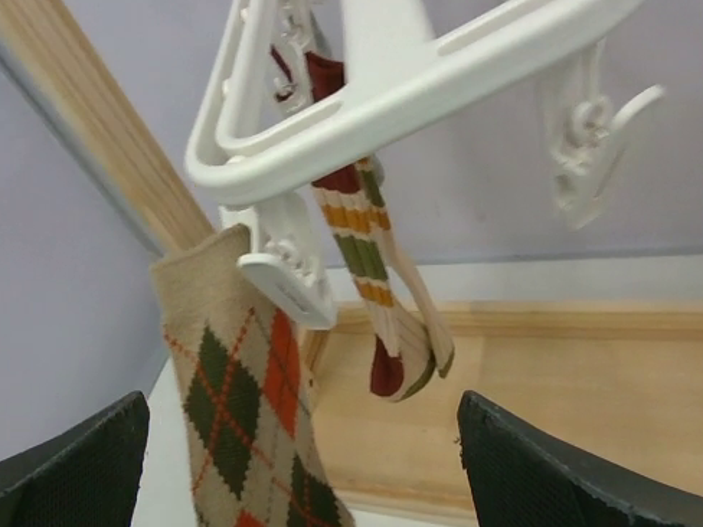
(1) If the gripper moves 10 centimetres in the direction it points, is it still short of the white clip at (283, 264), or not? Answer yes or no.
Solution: No.
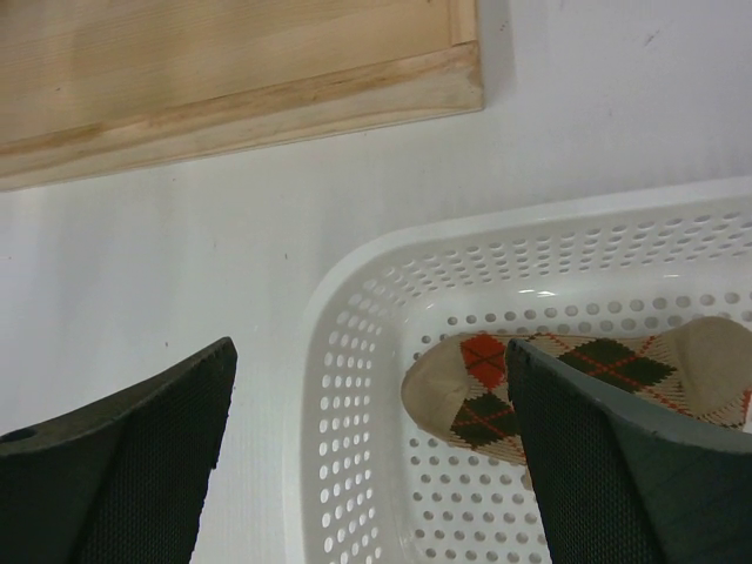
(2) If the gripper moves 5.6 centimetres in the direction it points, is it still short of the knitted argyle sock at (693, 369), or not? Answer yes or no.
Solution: No.
